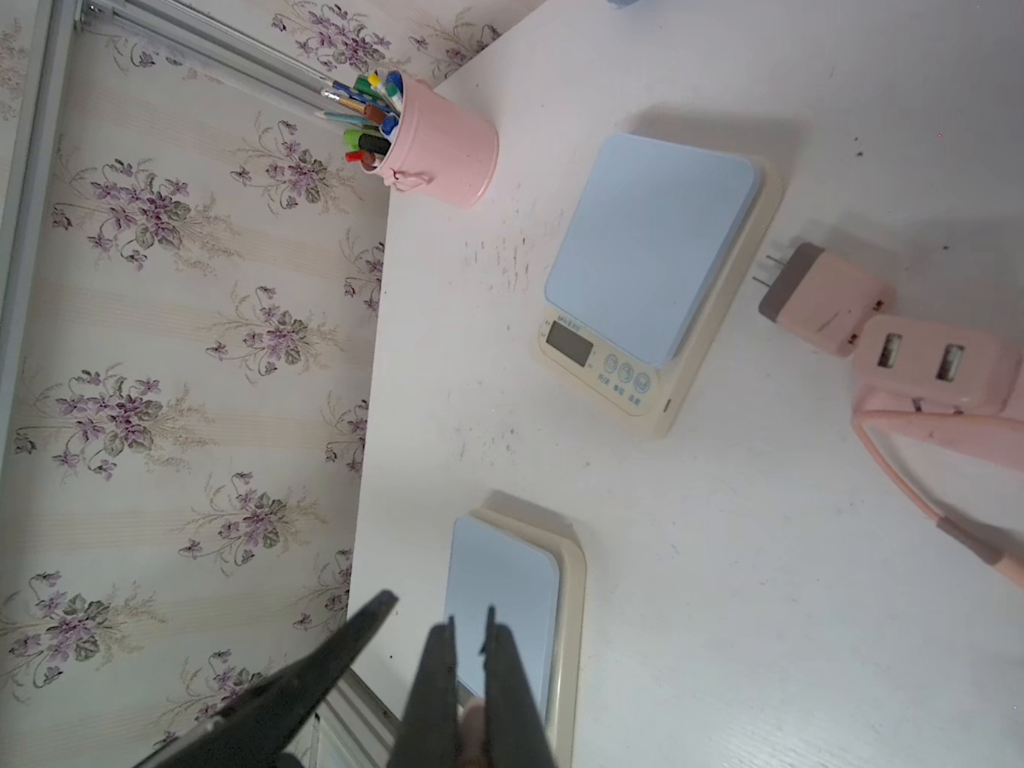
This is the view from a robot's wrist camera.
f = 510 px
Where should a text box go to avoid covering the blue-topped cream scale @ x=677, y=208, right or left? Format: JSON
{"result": "left"}

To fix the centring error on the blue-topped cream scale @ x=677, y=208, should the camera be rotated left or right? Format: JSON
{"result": "right"}

